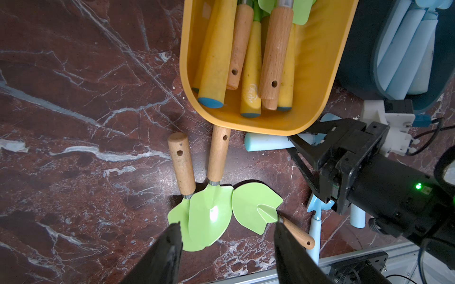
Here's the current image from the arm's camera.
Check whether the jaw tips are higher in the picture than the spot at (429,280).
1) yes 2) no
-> 1) yes
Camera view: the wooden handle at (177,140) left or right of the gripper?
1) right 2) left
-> 2) left
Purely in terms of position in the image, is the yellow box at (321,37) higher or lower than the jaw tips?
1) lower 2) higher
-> 2) higher
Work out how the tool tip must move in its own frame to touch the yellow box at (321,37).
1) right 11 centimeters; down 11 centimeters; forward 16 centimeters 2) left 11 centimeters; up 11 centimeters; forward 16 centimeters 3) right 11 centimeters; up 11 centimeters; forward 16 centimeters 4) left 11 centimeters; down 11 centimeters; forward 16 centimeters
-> 3) right 11 centimeters; up 11 centimeters; forward 16 centimeters
